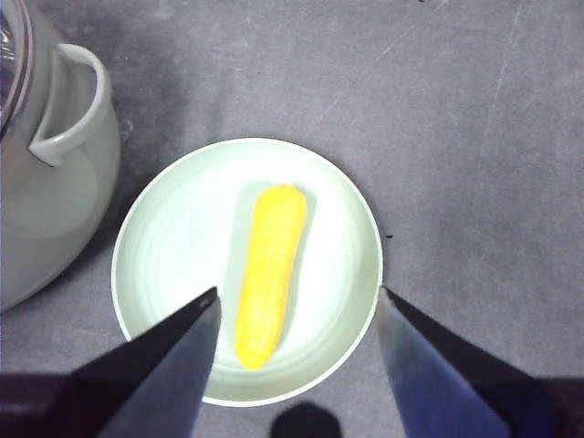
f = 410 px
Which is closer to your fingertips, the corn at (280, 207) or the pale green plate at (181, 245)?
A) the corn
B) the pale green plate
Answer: A
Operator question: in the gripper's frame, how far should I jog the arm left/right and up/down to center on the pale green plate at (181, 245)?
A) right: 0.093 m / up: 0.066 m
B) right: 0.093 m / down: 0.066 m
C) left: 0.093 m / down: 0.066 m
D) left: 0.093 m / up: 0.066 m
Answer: C
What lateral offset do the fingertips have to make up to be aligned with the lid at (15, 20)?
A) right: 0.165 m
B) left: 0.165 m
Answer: B
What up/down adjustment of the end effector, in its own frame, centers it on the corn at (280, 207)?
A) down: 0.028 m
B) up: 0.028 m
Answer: A
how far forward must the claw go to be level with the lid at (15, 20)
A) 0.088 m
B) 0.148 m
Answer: B
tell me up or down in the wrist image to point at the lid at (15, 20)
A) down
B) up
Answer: B
